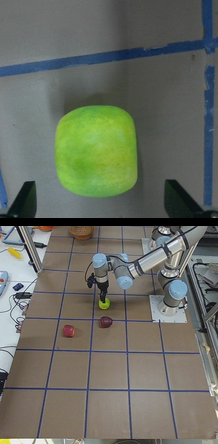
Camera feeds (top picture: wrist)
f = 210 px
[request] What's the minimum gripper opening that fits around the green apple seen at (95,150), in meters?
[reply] That'd be about 0.067 m.
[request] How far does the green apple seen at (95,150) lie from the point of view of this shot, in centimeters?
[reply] Roughly 15.8 cm.
